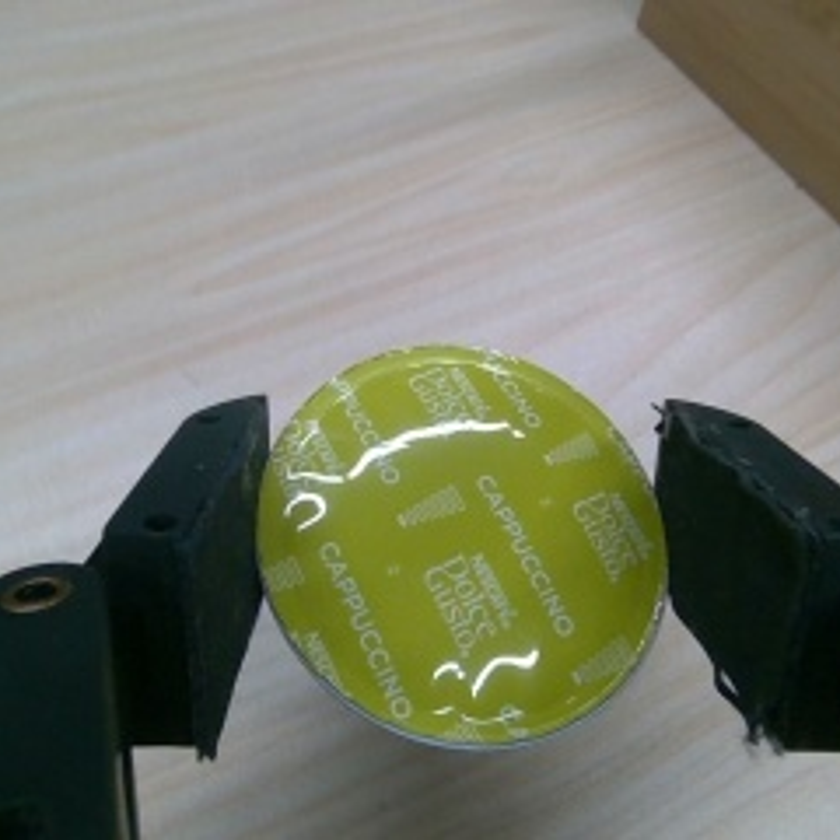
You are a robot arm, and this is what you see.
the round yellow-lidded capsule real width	2 in.
